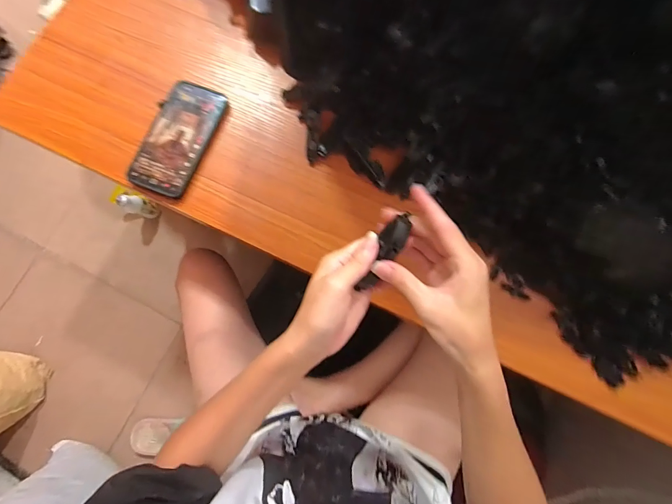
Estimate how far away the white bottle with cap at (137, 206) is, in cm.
103.2
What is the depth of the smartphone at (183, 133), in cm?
48.8
